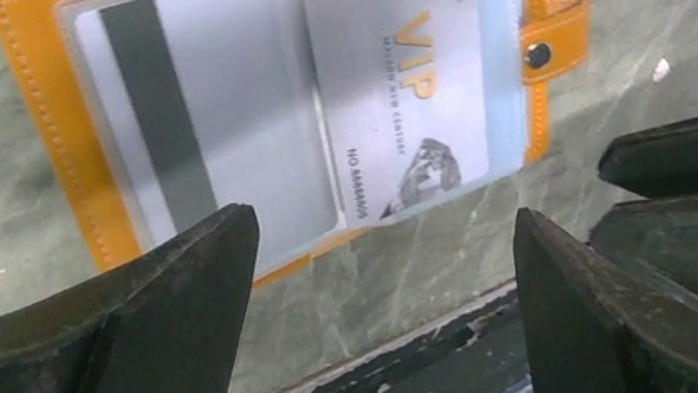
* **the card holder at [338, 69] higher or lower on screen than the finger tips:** higher
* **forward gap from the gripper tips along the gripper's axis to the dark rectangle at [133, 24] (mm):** 36
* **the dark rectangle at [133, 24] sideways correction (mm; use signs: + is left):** 66
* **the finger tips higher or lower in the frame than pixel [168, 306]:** higher
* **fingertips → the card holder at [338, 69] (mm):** 56
